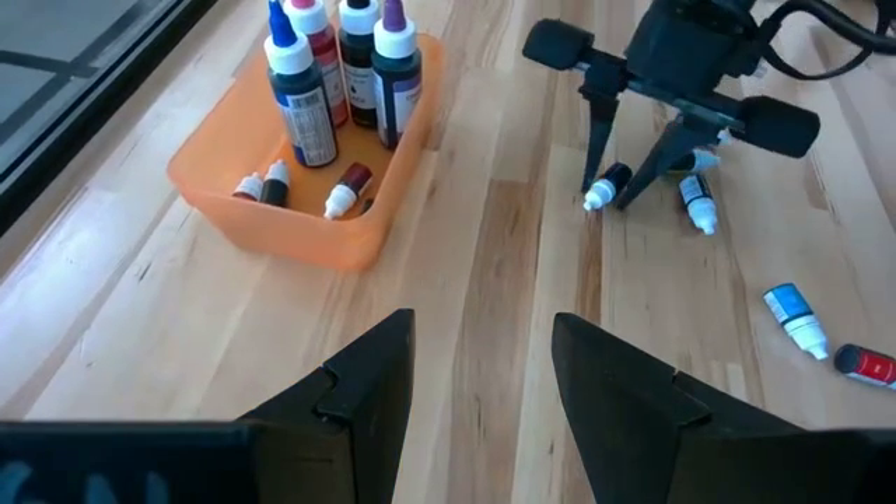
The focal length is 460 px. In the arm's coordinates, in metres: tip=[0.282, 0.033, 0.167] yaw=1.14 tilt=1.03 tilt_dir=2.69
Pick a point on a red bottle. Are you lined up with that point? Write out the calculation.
Red bottle: at (322, 37)
Where the gripper would land, going straight down: (461, 487)
Error right in the image ≈ -0.098 m
Error up in the image ≈ 0.261 m
Image right, in the arm's axes = (cos(yaw), sin(yaw)) = (cos(1.14), sin(1.14)) = (0.418, 0.909)
Image up, in the arm's axes = (-sin(yaw), cos(yaw)) = (-0.909, 0.418)
Move = error right × image right + error up × image up = -0.098 × (0.418, 0.909) + 0.261 × (-0.909, 0.418) = (-0.278, 0.020) m
New position = tip + move = (0.282, 0.033) + (-0.278, 0.020) = (0.004, 0.053) m
Distance to move = √((-0.278)² + 0.020²) = 0.279 m
Lined up (within 0.02 m)? 0.279 ≥ 0.02, so no
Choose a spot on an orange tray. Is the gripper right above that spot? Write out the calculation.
Orange tray: at (238, 142)
Where the gripper would land, going straight down: (461, 487)
Error right in the image ≈ -0.161 m
Error up in the image ≈ 0.216 m
Image right, in the arm's axes = (cos(yaw), sin(yaw)) = (cos(1.14), sin(1.14)) = (0.418, 0.909)
Image up, in the arm's axes = (-sin(yaw), cos(yaw)) = (-0.909, 0.418)
Move = error right × image right + error up × image up = -0.161 × (0.418, 0.909) + 0.216 × (-0.909, 0.418) = (-0.264, -0.056) m
New position = tip + move = (0.282, 0.033) + (-0.264, -0.056) = (0.018, -0.023) m
Distance to move = √((-0.264)² + (-0.056)²) = 0.270 m
Lined up (within 0.02 m)? 0.270 ≥ 0.02, so no
